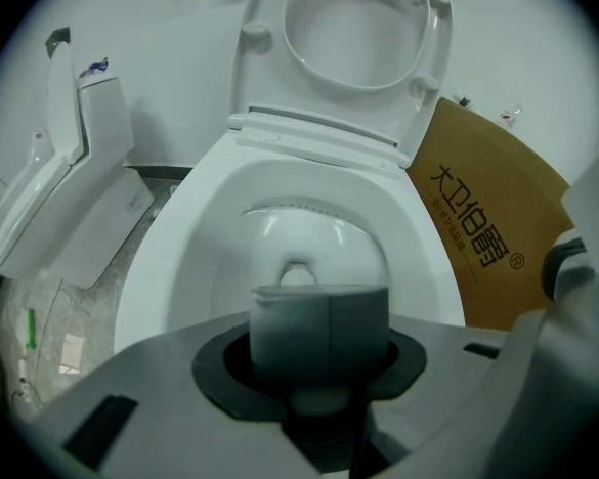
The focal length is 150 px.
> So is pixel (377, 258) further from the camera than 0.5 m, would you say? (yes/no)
no
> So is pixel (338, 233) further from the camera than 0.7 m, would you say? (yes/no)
no
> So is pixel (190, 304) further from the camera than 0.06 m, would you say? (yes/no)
yes
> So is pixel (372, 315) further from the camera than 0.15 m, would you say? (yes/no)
no
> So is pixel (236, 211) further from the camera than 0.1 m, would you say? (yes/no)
yes
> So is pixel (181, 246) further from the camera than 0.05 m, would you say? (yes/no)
yes
